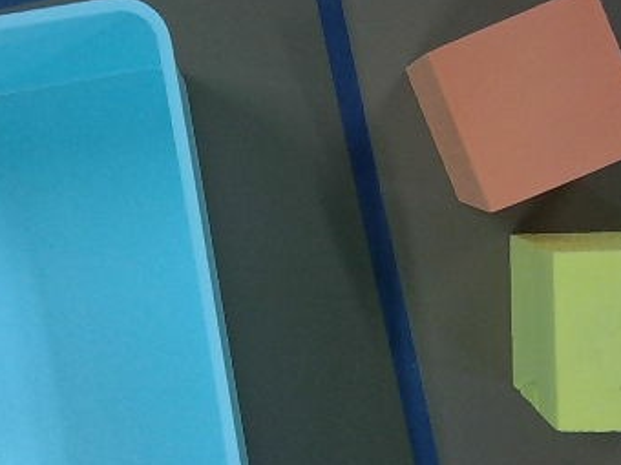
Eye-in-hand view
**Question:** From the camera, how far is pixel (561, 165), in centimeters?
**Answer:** Approximately 30.1 cm

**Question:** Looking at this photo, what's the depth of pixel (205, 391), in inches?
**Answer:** Approximately 14.4 in

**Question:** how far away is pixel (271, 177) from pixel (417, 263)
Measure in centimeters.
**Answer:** Approximately 7.2 cm

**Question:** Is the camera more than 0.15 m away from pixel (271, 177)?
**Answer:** Yes

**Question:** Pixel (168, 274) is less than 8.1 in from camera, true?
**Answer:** No

